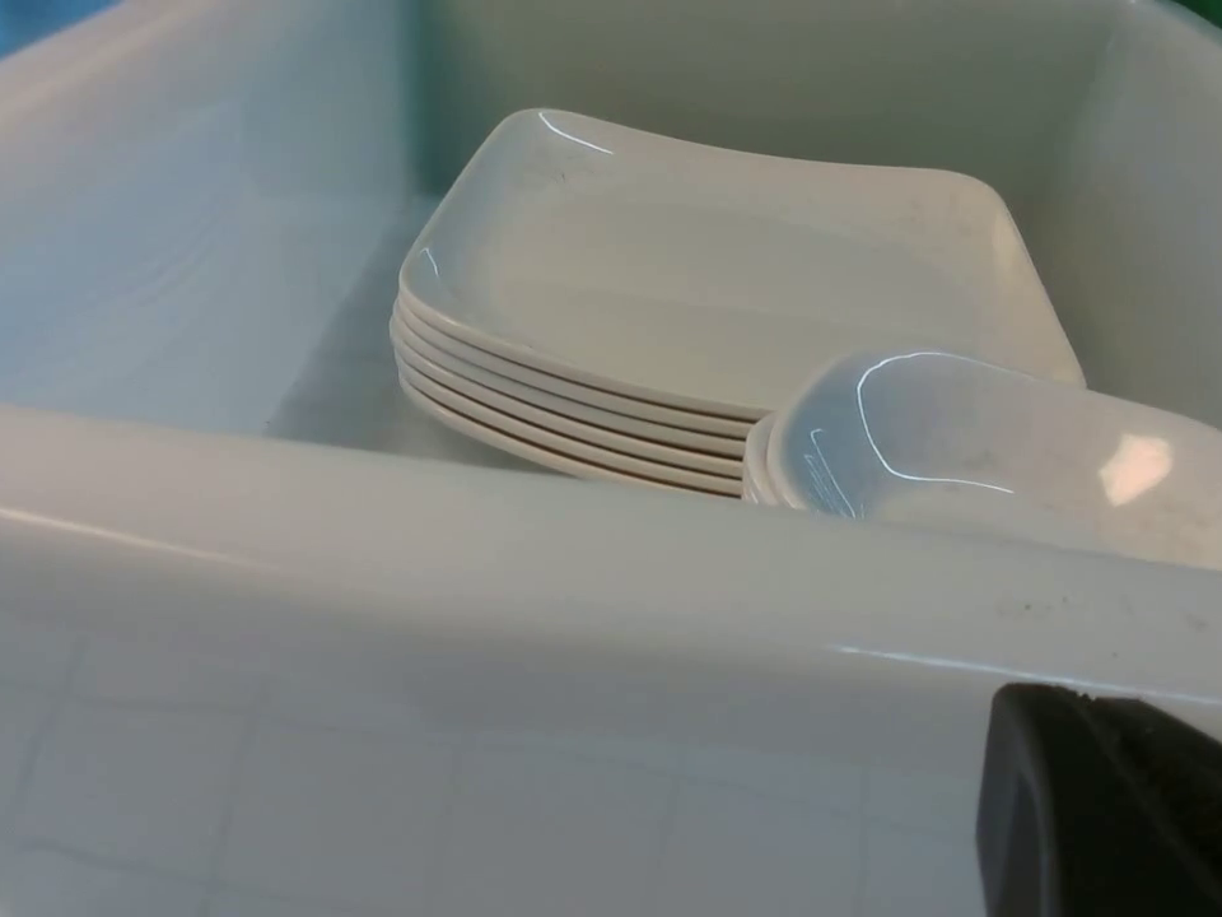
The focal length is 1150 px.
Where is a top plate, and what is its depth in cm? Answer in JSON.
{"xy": [672, 269], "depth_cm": 46.7}
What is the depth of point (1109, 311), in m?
0.506
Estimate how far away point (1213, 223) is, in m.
0.436
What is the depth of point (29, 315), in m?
0.257
